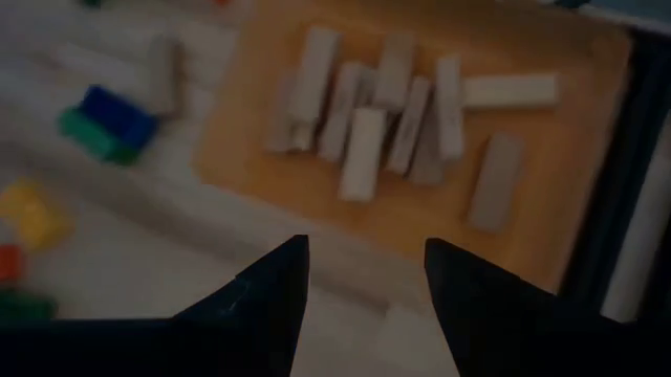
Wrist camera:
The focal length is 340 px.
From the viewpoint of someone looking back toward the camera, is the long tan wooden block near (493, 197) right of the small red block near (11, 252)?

no

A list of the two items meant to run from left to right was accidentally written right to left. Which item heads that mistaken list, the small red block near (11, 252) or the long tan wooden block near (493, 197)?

the long tan wooden block

